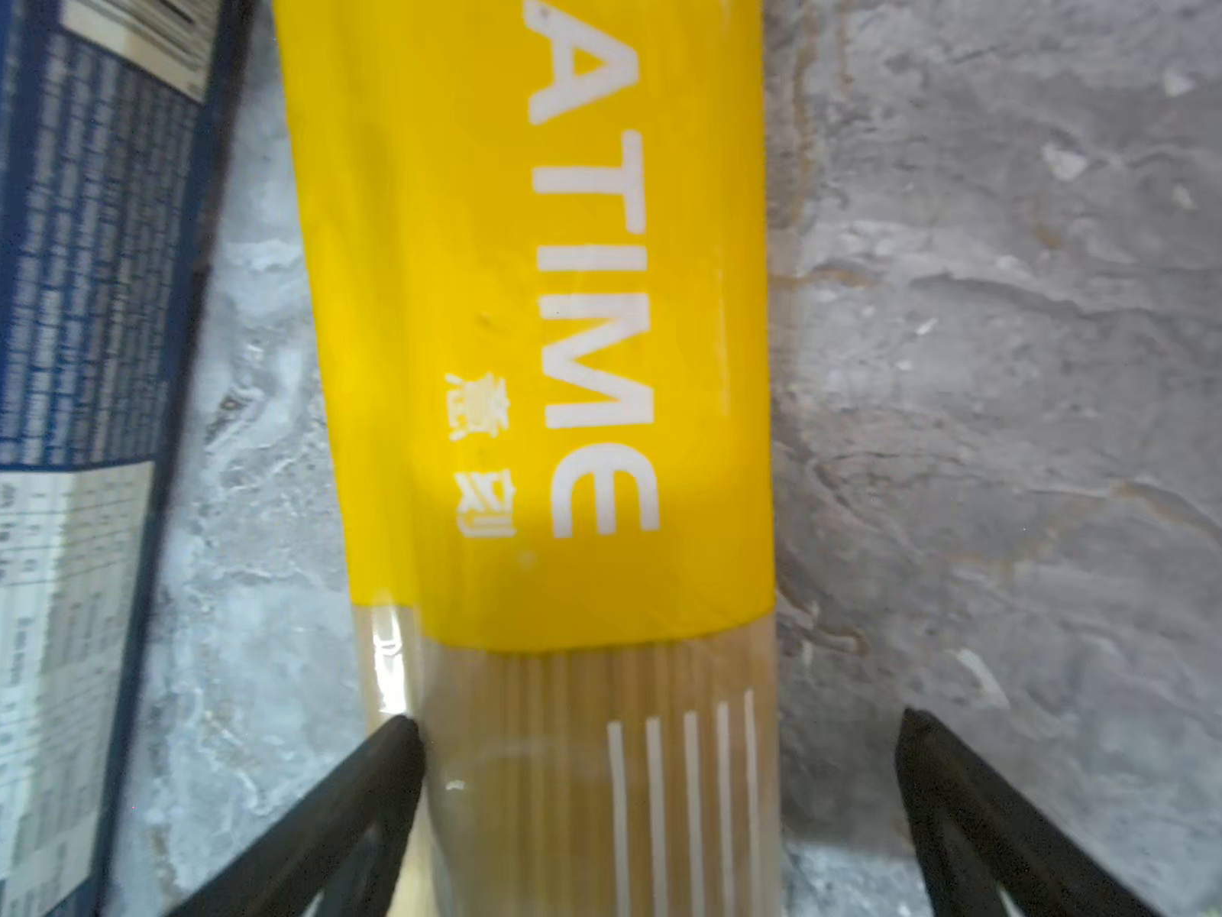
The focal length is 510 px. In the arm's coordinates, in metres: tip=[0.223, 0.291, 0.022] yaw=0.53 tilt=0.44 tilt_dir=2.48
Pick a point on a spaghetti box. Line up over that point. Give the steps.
Spaghetti box: pixel (95, 93)
Going straight down, the gripper lands at: (652, 741)
Offset right in the image ≈ -0.090 m
Offset up in the image ≈ 0.107 m
Image right, in the arm's axes = (cos(yaw), sin(yaw)) = (cos(0.53), sin(0.53)) = (0.863, 0.506)
Image up, in the arm's axes = (-sin(yaw), cos(yaw)) = (-0.506, 0.863)
Move = offset right · image right + offset up · image up = -0.090 · (0.863, 0.506) + 0.107 · (-0.506, 0.863) = (-0.132, 0.047) m
Target = tip + move = (0.223, 0.291) + (-0.132, 0.047) = (0.091, 0.338) m
Distance to move = √((-0.132)² + 0.047²) = 0.140 m
Lined up before moving (within 0.02 m)? 0.140 ≥ 0.02, so no
